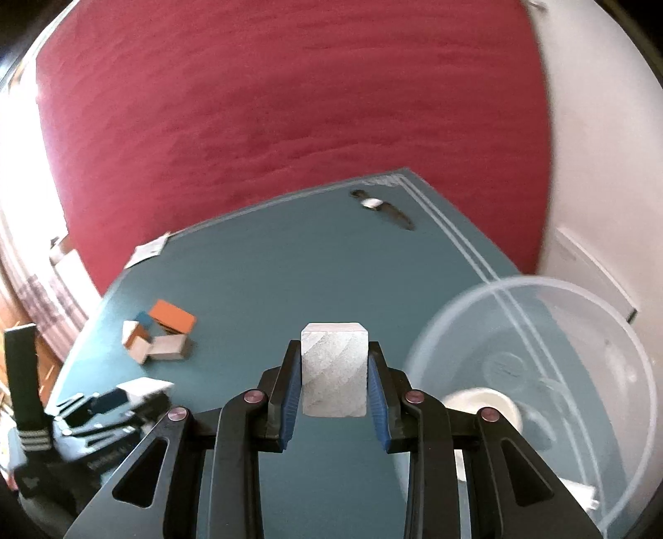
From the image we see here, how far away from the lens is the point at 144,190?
1.777 feet

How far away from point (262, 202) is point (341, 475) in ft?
1.863

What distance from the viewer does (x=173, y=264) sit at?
17.73 inches

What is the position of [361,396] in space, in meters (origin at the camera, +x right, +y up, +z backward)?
(0.013, -0.052, -0.107)

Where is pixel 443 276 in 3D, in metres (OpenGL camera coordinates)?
(0.119, 0.005, -0.255)

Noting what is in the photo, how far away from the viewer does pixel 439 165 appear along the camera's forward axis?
21.28 inches

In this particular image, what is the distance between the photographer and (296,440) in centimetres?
16.0

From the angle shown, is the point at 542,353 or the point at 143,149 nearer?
the point at 542,353

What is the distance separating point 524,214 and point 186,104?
0.986 metres

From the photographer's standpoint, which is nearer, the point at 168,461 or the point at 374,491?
the point at 168,461

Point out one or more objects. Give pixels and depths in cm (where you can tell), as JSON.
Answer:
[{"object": "small white cup", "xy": [480, 406]}, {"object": "pale white block", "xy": [334, 369], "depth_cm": 10.7}, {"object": "clear plastic bowl", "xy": [600, 314]}]

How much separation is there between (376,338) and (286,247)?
21.8 centimetres

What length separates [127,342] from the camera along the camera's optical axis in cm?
24.8

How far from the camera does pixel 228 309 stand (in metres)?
0.296

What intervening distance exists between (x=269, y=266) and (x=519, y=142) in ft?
2.329

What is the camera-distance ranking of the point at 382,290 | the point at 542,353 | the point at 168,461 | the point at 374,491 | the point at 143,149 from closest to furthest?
the point at 168,461 < the point at 374,491 < the point at 542,353 < the point at 382,290 < the point at 143,149

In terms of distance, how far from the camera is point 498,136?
0.479 metres

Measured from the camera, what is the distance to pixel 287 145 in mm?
518
